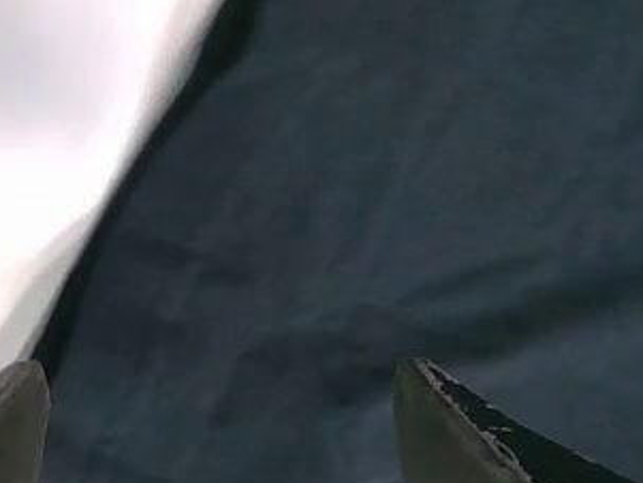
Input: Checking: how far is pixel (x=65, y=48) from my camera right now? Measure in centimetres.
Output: 16 centimetres
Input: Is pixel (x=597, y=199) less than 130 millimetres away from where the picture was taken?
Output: No
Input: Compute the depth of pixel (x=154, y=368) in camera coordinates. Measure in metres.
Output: 0.19 metres
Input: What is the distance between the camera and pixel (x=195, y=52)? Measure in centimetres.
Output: 17 centimetres
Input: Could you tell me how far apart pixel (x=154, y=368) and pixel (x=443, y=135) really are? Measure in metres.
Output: 0.09 metres
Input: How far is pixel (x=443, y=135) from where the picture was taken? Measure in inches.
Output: 8 inches
